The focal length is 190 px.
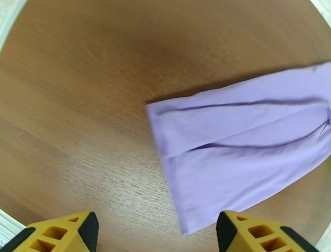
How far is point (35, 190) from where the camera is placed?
0.202 m

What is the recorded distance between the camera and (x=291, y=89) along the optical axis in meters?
0.253

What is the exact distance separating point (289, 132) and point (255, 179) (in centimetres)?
10.1

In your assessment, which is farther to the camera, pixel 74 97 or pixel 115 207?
pixel 115 207

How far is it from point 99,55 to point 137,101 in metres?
0.073

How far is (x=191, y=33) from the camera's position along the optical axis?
213 millimetres

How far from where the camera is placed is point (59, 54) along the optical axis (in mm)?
187

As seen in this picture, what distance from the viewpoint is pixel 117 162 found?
219mm

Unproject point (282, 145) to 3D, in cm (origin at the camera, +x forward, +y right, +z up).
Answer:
(26.3, 19.9, -3.3)

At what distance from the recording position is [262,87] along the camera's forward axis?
241mm

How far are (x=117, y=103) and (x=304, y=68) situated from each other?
0.337 m

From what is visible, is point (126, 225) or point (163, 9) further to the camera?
point (126, 225)

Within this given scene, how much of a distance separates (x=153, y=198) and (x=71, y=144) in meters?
0.128

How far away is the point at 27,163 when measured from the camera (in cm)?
19.6

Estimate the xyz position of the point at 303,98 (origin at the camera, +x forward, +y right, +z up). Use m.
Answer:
(0.262, 0.254, 0.052)

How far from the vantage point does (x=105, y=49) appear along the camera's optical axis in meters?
0.198

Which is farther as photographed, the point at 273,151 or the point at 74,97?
the point at 273,151

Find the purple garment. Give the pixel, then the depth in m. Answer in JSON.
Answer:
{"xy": [247, 152], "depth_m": 0.249}
